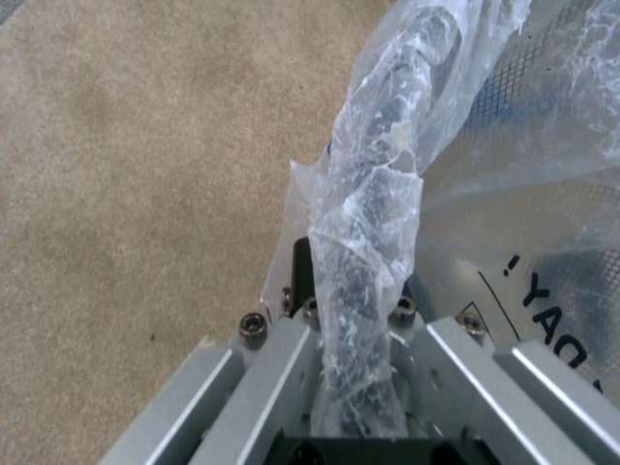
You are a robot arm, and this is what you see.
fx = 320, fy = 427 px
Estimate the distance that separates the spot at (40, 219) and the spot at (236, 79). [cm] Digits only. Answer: 28.5
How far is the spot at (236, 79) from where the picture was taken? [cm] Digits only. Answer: 48.1
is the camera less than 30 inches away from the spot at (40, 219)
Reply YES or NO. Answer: YES
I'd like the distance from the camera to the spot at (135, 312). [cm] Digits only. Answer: 34.2
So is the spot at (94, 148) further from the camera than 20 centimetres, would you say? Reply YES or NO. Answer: YES
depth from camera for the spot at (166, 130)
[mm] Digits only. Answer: 426
